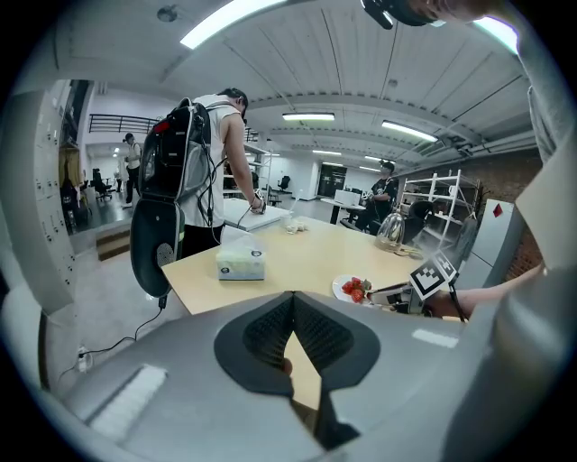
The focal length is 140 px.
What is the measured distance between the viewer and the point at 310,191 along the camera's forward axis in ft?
16.009

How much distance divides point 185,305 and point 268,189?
164.76 inches

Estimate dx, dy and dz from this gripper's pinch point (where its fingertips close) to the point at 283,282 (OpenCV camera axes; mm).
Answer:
(-27, 105, 259)

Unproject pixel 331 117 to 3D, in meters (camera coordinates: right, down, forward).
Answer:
(0.825, -2.208, 2.253)

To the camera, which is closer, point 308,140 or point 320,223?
point 320,223

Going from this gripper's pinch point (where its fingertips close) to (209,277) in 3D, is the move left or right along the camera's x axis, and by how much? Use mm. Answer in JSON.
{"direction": "left", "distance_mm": 232}

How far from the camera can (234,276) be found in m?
0.339

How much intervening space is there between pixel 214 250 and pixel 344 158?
5273mm

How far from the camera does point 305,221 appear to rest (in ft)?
3.257

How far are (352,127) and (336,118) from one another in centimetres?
63.0

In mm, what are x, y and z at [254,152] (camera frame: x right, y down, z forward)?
(-1067, -2242, 3700)

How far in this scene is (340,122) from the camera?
2.930m

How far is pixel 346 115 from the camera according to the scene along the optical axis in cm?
249.2

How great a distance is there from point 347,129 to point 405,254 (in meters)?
4.115

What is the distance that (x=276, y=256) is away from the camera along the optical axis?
1.625 feet

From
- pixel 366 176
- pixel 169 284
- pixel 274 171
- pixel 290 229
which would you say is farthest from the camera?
pixel 274 171

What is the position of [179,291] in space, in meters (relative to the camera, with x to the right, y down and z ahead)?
(-0.272, 0.158, 0.262)

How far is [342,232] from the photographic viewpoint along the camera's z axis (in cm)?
87.3

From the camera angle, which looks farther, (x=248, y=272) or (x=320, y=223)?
(x=320, y=223)

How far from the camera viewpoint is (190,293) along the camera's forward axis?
266mm

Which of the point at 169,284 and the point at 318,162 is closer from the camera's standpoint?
the point at 169,284

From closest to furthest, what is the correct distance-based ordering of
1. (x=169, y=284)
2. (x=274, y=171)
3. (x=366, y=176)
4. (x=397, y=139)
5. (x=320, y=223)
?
1. (x=169, y=284)
2. (x=320, y=223)
3. (x=397, y=139)
4. (x=366, y=176)
5. (x=274, y=171)

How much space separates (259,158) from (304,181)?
5.908 feet

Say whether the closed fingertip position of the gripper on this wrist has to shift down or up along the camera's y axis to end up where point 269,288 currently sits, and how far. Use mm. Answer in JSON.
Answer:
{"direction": "down", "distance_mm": 110}

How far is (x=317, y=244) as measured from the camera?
2.104 feet

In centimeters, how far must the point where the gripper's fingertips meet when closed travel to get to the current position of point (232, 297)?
26.0

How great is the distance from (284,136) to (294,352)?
17.786 ft
